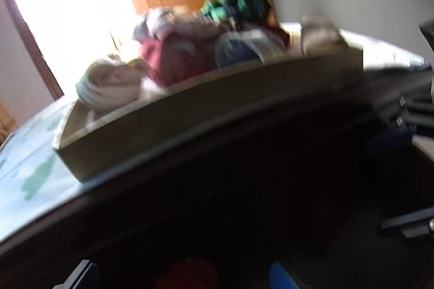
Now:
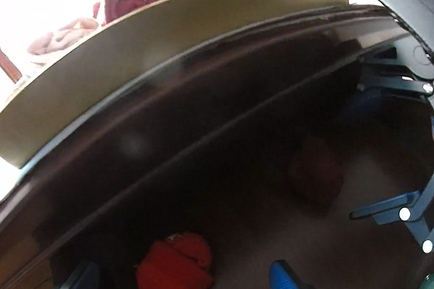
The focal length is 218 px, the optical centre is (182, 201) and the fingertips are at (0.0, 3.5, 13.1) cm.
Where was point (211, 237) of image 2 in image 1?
[219, 266]
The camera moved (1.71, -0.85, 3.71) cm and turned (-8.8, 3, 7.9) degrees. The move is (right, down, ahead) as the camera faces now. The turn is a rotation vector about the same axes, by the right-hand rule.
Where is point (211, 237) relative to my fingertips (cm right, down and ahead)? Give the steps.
Match in image 1: (219, 266)
Lens distortion: too large to triangulate
Depth by eye ≈ 20.3 cm
Right of the camera = (x - centre x) · depth / focal length = (211 - 182) · 20.3 / 218 = 2.7 cm
Down from the camera = (y - centre y) · depth / focal length = (237 - 201) · 20.3 / 218 = 3.4 cm
Offset = (right, down, depth) - fingertips = (2.7, 3.4, 20.3) - (0.0, 3.5, 13.1) = (2.7, -0.1, 7.2) cm
If I closed now, would that point be between the fingertips? no
